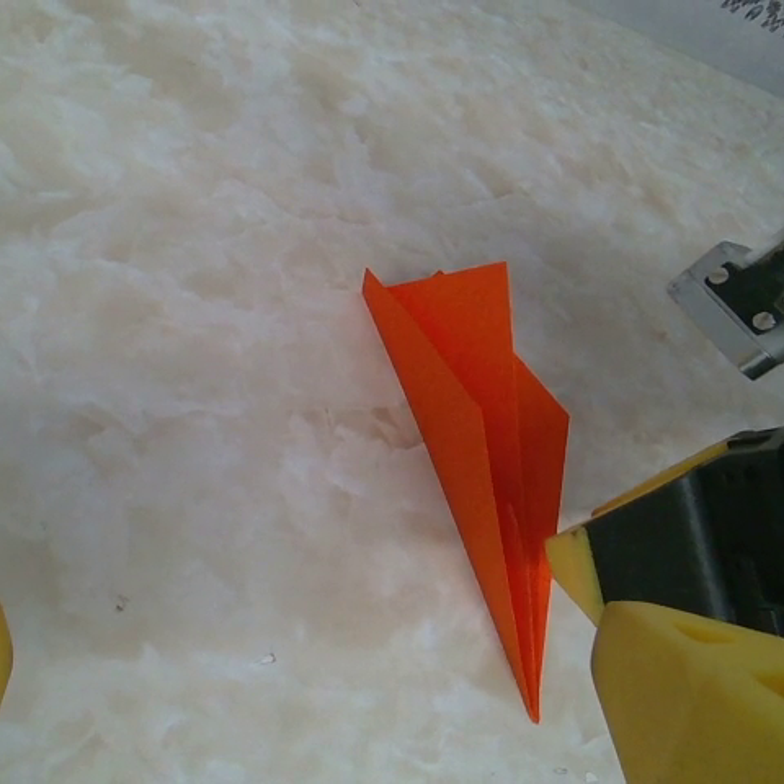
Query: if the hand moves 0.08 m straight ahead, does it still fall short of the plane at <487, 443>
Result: yes
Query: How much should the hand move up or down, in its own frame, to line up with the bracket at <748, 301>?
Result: 0.014 m up
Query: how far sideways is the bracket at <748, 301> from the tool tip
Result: 0.135 m to the right
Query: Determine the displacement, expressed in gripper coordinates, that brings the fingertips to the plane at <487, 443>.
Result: 0.083 m to the right, 0.073 m down, 0.180 m forward
